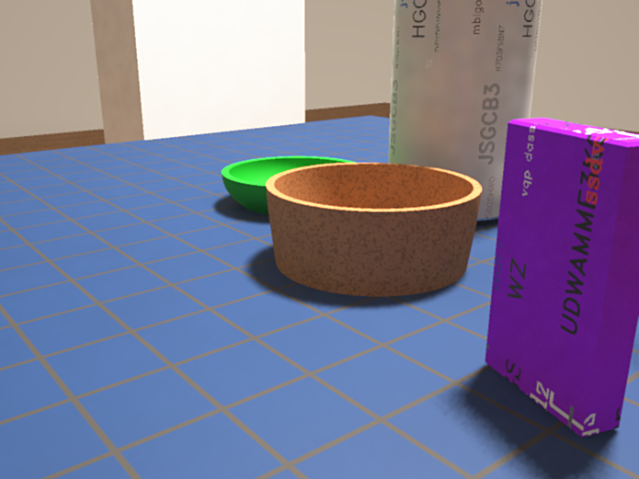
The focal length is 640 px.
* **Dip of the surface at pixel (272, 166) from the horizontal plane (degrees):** 76°
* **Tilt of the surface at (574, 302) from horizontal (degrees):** 90°
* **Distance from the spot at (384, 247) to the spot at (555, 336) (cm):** 7.6 centimetres
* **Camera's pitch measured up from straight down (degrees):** 72°
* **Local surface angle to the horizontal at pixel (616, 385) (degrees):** 90°
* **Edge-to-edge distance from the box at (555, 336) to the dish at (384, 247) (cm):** 4.8 centimetres
